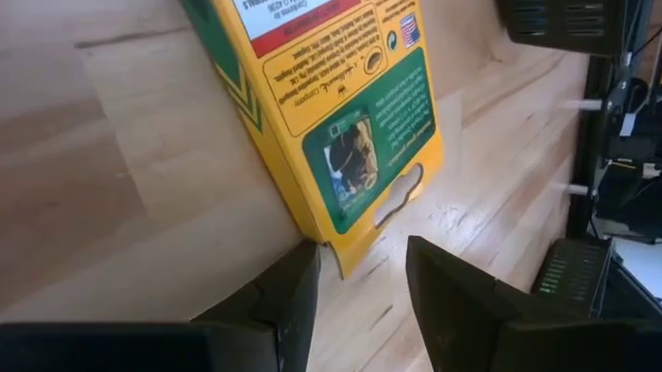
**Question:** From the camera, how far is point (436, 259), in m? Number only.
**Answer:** 0.086

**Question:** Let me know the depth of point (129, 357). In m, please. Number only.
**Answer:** 0.035

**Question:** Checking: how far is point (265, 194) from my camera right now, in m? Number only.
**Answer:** 0.090

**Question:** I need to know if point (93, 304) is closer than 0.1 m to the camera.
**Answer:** yes

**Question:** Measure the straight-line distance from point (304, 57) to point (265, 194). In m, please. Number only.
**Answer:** 0.035

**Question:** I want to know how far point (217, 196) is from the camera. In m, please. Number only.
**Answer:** 0.080

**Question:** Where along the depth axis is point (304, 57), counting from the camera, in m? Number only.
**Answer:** 0.077

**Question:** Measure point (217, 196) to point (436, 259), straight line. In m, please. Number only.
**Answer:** 0.056

